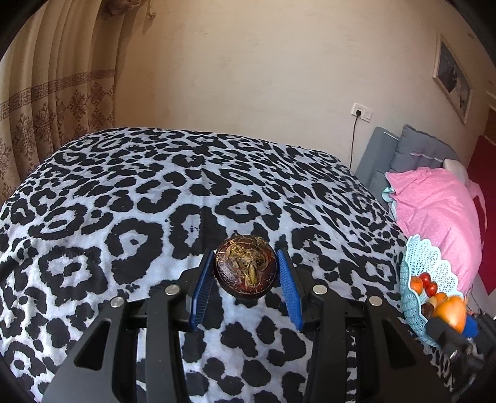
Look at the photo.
If a cloth is pulled across the picture starting from the left edge, which gets covered first: the dark brown round fruit seen at (245, 259) or the wall socket seen at (365, 111)? Format: JSON Answer: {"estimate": "the dark brown round fruit"}
If this photo were mirrored left to right, would the wall socket seen at (365, 111) end up on the right half? Format: JSON Answer: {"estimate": "no"}
Would the wall socket seen at (365, 111) take up more of the picture if it were relocated to the dark brown round fruit seen at (245, 259)'s position? Format: JSON Answer: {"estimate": "yes"}
